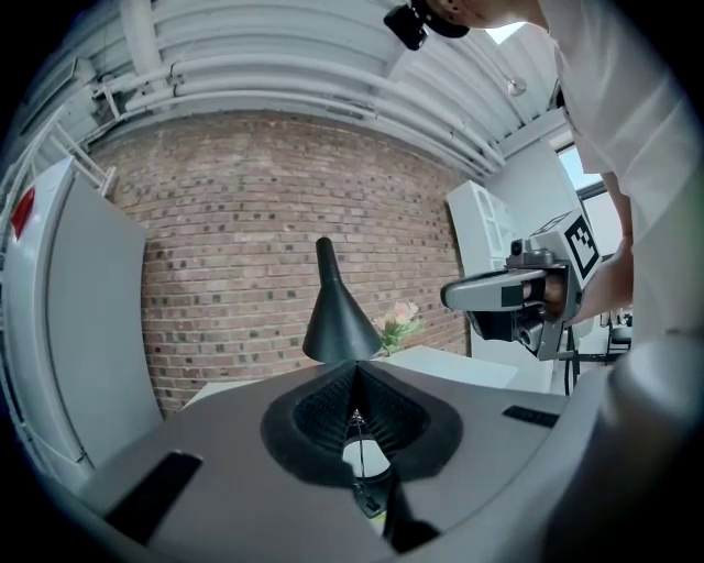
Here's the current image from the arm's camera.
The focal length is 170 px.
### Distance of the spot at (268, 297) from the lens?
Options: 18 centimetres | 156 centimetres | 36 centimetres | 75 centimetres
75 centimetres

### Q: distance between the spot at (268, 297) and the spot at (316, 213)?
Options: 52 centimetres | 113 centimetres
52 centimetres

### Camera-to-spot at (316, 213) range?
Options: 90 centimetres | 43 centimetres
90 centimetres

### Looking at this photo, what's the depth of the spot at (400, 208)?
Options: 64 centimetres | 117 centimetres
117 centimetres

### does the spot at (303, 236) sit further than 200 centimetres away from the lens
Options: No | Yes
No

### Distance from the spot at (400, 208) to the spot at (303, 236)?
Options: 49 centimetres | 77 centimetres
77 centimetres

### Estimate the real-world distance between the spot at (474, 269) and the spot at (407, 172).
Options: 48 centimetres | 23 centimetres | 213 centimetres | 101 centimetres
101 centimetres

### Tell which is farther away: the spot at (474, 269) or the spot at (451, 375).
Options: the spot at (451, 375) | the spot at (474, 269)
the spot at (474, 269)

